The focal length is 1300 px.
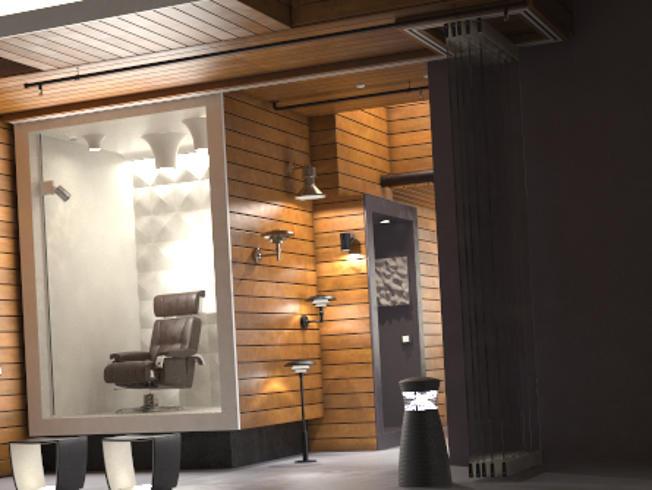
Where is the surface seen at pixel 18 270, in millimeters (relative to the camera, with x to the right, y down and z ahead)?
(-2648, 222, 11125)

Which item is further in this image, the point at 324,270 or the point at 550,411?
the point at 324,270

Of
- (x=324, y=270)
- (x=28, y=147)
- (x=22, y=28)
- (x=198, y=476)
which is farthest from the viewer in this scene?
(x=324, y=270)

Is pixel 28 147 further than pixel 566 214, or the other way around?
pixel 28 147

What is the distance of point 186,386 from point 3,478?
73.4 inches

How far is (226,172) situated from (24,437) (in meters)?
2.90

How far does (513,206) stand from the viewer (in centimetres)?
897

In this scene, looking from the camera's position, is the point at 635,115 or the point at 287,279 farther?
the point at 287,279

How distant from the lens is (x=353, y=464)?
33.5 feet

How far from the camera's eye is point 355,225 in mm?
11777

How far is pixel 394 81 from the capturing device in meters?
10.7

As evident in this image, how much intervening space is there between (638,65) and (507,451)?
2938 mm

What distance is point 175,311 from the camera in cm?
1193

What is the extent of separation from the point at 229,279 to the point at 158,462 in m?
2.23

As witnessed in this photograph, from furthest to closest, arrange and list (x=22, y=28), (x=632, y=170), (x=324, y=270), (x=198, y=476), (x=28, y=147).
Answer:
(x=324, y=270), (x=28, y=147), (x=198, y=476), (x=632, y=170), (x=22, y=28)

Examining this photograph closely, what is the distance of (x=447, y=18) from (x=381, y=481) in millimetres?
3067

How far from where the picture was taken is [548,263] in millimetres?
9456

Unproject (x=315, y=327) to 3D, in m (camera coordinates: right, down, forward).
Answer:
(-0.09, 0.75, 11.78)

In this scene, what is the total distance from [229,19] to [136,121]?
2.65 metres

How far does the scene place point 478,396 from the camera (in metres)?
8.46

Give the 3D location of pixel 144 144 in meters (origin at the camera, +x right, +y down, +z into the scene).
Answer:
(-1.68, -0.92, 12.08)

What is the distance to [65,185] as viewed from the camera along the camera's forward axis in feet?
38.0

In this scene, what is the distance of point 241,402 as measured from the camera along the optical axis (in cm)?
1028
